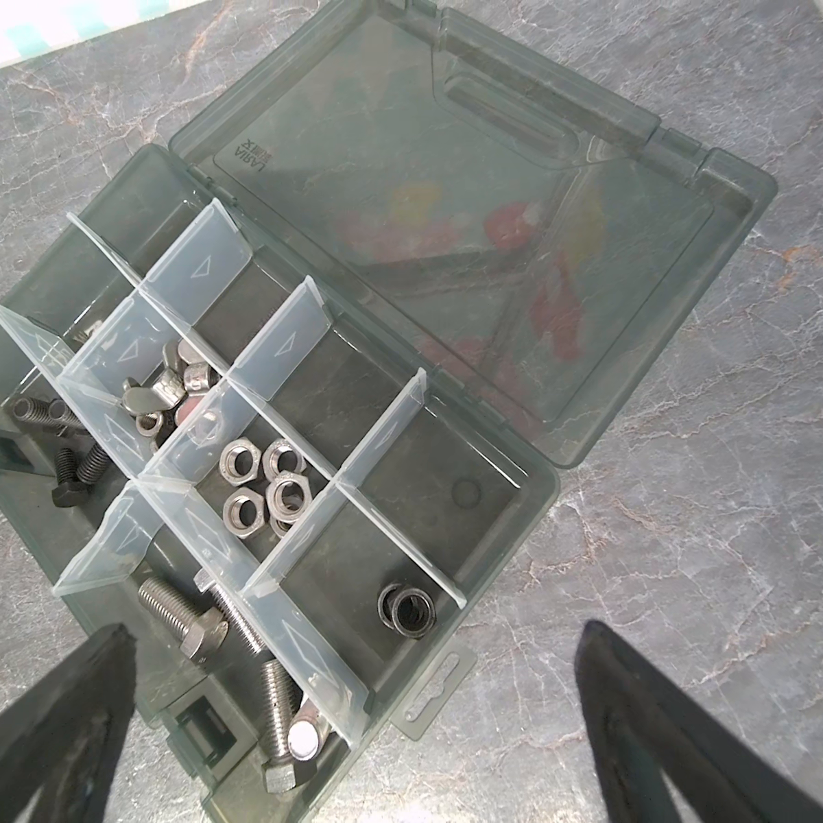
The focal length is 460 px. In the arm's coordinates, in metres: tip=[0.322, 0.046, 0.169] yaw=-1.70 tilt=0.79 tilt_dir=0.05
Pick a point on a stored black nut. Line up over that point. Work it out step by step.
Stored black nut: at (409, 608)
Going straight down, the gripper lands at: (401, 595)
Gap right in the image ≈ 0.003 m
Gap up in the image ≈ -0.006 m
Image right, in the arm's axes = (cos(yaw), sin(yaw)) = (cos(-1.70), sin(-1.70)) = (-0.129, -0.992)
Image up, in the arm's axes = (-sin(yaw), cos(yaw)) = (0.992, -0.129)
Move = gap right × image right + gap up × image up = 0.003 × (-0.129, -0.992) + (-0.006) × (0.992, -0.129) = (-0.006, -0.002) m
Target = tip + move = (0.322, 0.046) + (-0.006, -0.002) = (0.316, 0.044) m
Length of the move = √((-0.006)² + (-0.002)²) = 0.006 m
Lined up before the move (within 0.02 m)? 0.006 < 0.02, so yes
